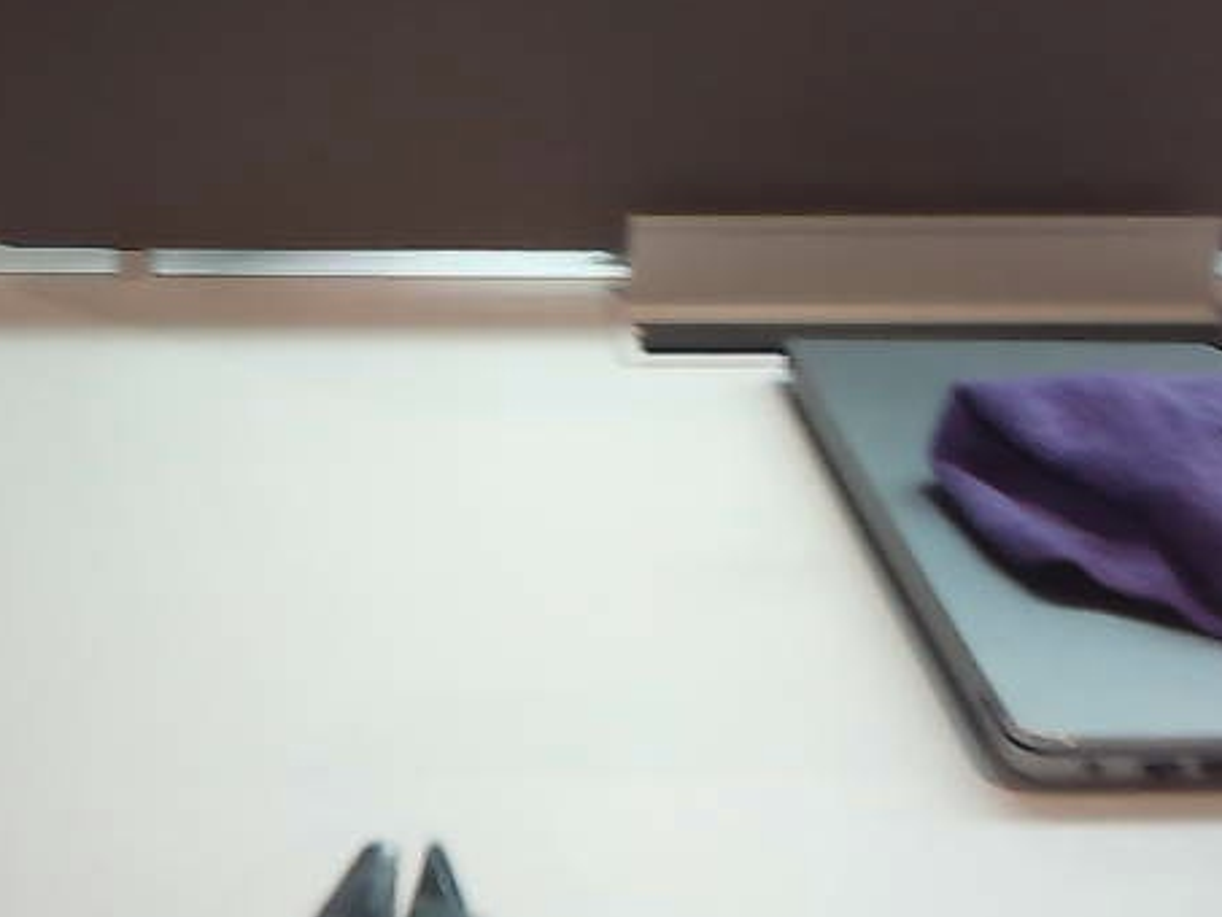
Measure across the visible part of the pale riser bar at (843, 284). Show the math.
Physical span ≈ 38.0 cm
Edges: (627, 284), (1220, 284)
Span in the image = 1220 - 627 = 593 px
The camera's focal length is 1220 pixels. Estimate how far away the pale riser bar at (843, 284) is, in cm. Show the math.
Depth = focal length · physical span / span in the image = 1220 · 38.0 / 593 = 78.2 cm
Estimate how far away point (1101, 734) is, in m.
0.361
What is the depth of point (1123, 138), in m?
0.783
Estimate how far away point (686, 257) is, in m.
0.787
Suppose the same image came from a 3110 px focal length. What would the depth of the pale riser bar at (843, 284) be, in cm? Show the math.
Depth = focal length · physical span / span in the image = 3110 · 38.0 / 593 = 199.3 cm
